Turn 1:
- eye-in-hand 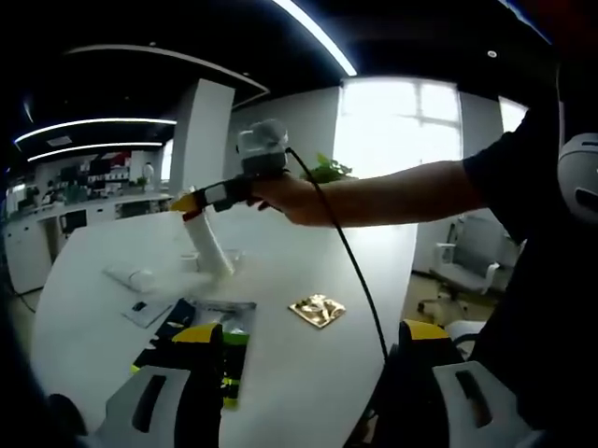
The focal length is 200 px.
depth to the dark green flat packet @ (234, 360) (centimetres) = 15.7
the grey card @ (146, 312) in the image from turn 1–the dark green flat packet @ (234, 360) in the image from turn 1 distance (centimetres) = 15.4
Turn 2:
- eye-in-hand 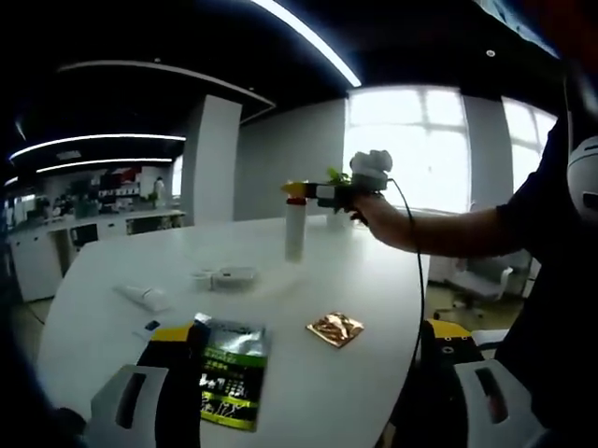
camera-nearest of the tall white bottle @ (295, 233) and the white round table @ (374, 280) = tall white bottle
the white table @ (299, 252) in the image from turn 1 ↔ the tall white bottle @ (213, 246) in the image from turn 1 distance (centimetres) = 25.3
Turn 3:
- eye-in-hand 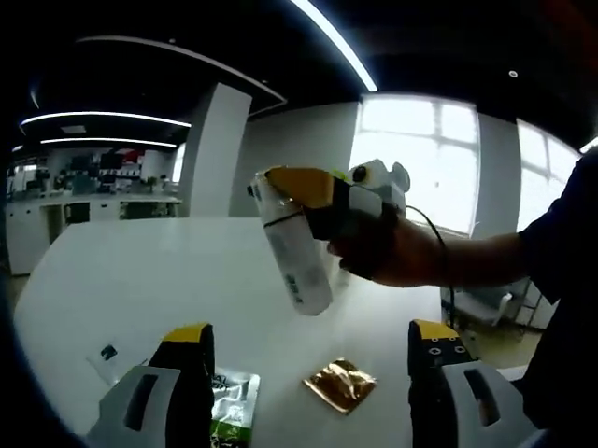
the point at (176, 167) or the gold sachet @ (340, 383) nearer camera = gold sachet @ (340, 383)
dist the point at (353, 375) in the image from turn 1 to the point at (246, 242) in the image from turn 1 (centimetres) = 46.1
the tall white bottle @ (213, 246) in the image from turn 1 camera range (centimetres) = 29.0
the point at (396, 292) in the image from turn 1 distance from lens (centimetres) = 33.4
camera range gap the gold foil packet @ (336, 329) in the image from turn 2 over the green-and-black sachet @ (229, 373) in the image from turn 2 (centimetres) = 9.9
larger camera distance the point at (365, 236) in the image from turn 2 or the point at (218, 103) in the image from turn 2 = point at (218, 103) in the image from turn 2
